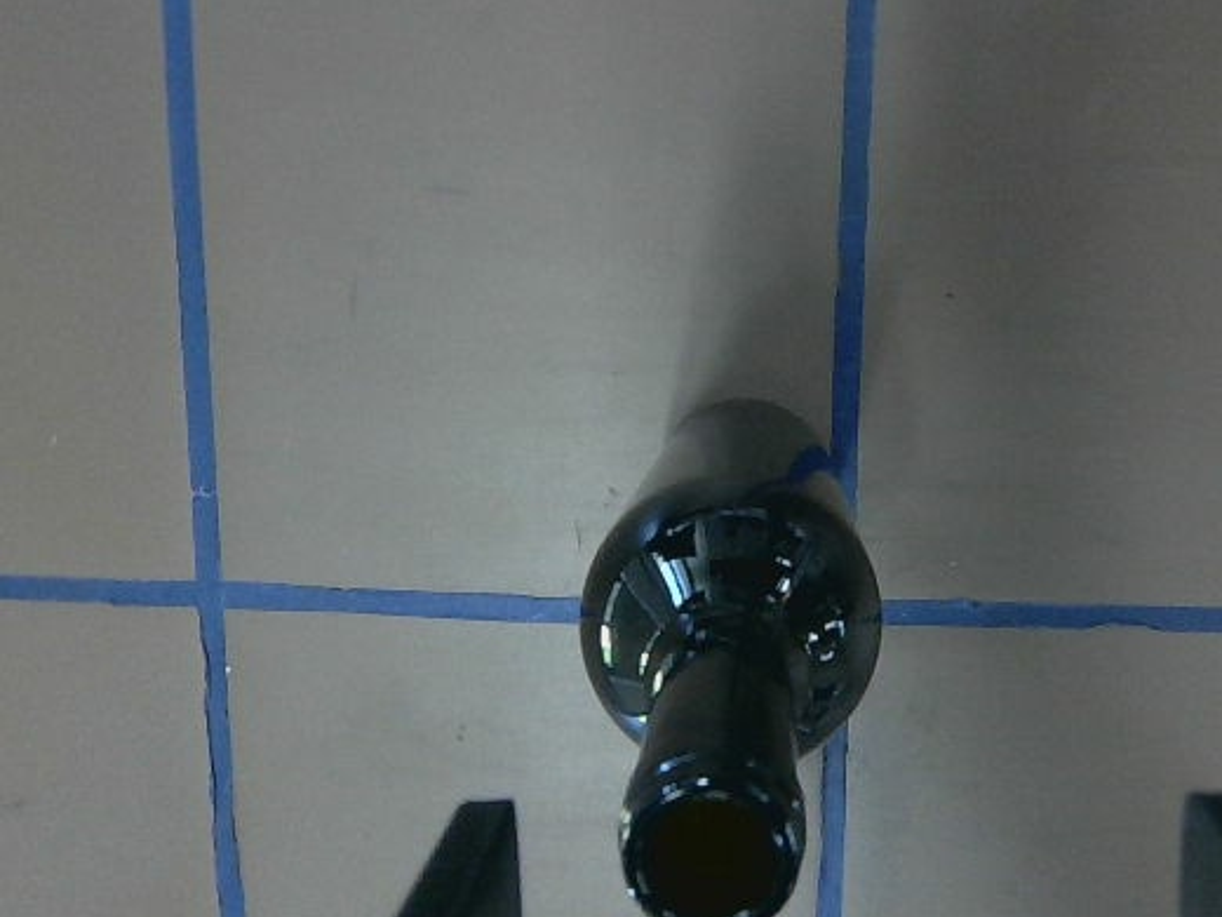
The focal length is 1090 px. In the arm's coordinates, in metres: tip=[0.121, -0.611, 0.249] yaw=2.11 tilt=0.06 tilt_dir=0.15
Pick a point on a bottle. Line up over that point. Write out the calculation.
Bottle: pixel (729, 605)
Where the gripper would land: (822, 630)
Offset right in the picture ~ -0.020 m
Offset up in the picture ~ 0.010 m
Picture right, in the arm's axes = (cos(yaw), sin(yaw)) = (cos(2.11), sin(2.11)) = (-0.513, 0.858)
Picture up, in the arm's axes = (-sin(yaw), cos(yaw)) = (-0.858, -0.513)
Move = offset right * picture right + offset up * picture up = -0.020 * (-0.513, 0.858) + 0.010 * (-0.858, -0.513) = (0.002, -0.022) m
New position = tip + move = (0.121, -0.611) + (0.002, -0.022) = (0.123, -0.633) m
Length of the move = sqrt(0.002**2 + (-0.022)**2) = 0.022 m
Lined up to begin with (within 0.02 m)? 0.022 >= 0.02, so no
